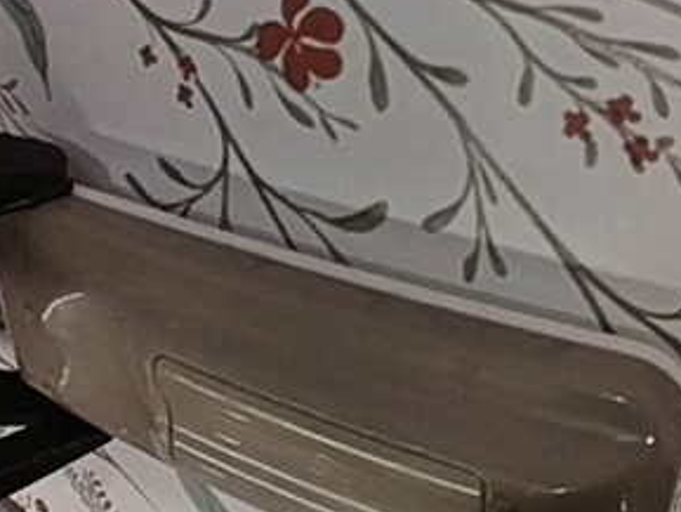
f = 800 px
Question: Along the viewing direction, how far away is the surface at (328, 397), in cm? Just the number.
Answer: 10.7

Question: the depth at the surface at (531, 324), in cm? Just the number.
Answer: 10.7

Question: distance camera the surface at (465, 248)
Measure in cm. Just the number.
Answer: 11.1

Question: Guess how far the surface at (404, 213) is from the lens. Measure in cm. Just the number.
Answer: 11.5

